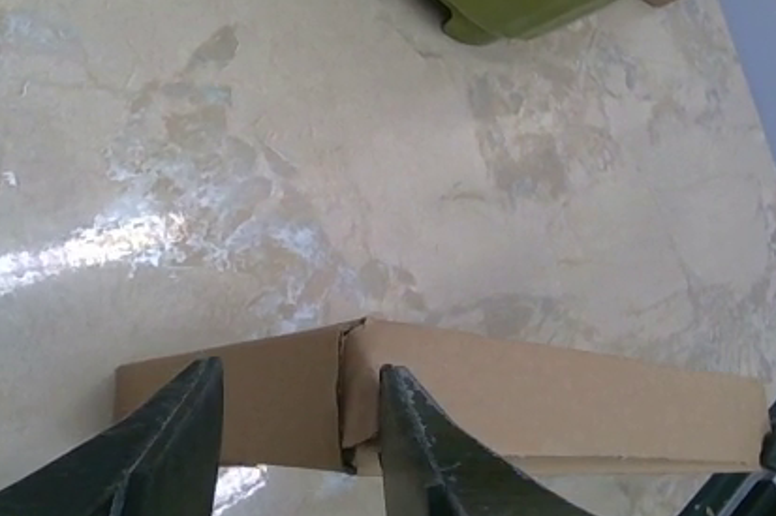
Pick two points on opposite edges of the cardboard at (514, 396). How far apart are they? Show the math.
Physical size ≈ 23.1 cm
Edges: (117, 389), (763, 401)
Size in the image = √((763 − 117)² + (401 − 389)²) = 646 px
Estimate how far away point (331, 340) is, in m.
0.170
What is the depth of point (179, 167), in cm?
29.0
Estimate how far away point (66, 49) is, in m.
0.271
